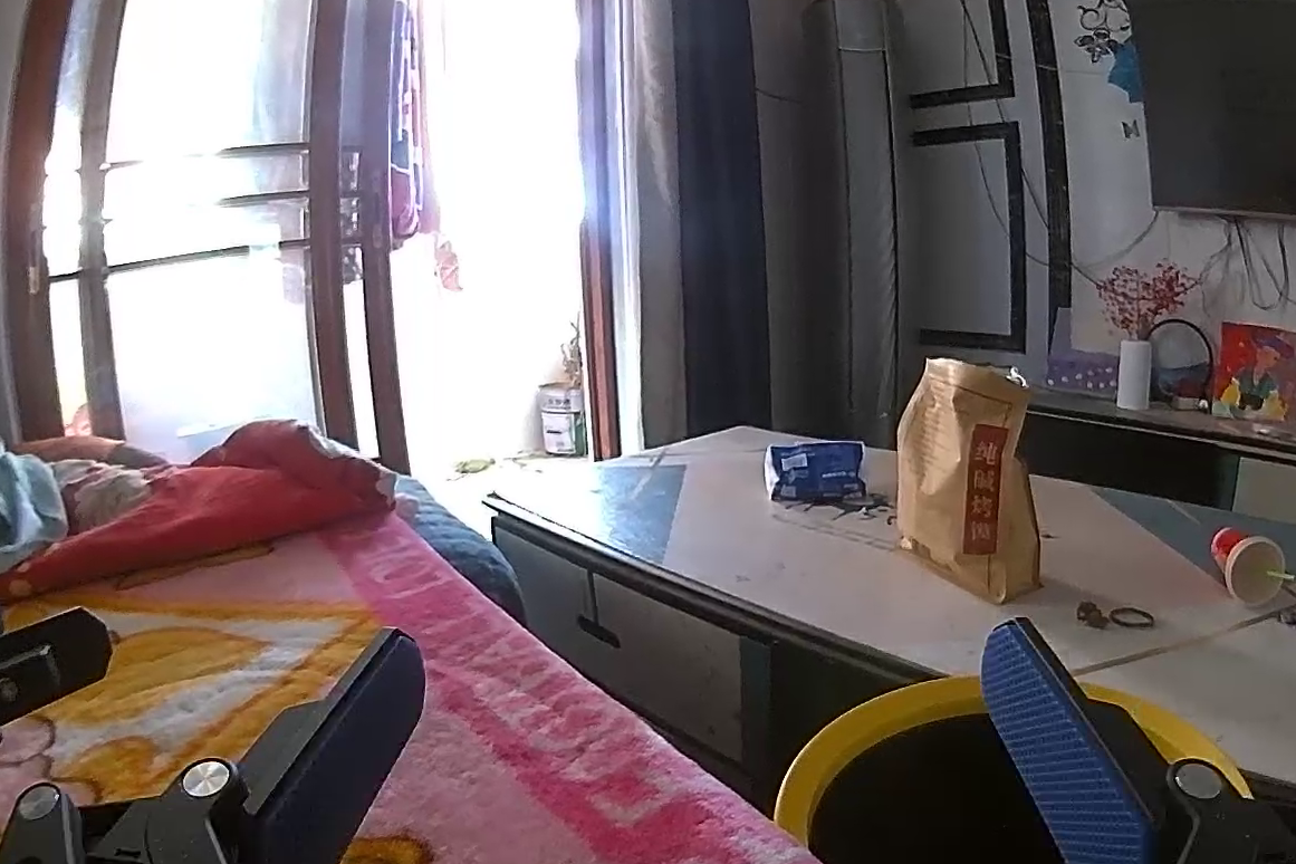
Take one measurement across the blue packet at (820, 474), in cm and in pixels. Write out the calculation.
True size: about 16.1 cm
Edges: (765, 474), (864, 474)
Size in the image = 864 - 765 = 99 px
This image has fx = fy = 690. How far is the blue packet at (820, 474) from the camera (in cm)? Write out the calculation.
Distance = focal length * true size / size in the image = 690 * 16.1 / 99 = 112.2 cm
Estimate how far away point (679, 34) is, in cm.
180.5
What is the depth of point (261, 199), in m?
1.438
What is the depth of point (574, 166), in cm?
206.5
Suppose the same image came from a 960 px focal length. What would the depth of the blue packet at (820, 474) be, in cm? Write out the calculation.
Distance = focal length * true size / size in the image = 960 * 16.1 / 99 = 156.1 cm
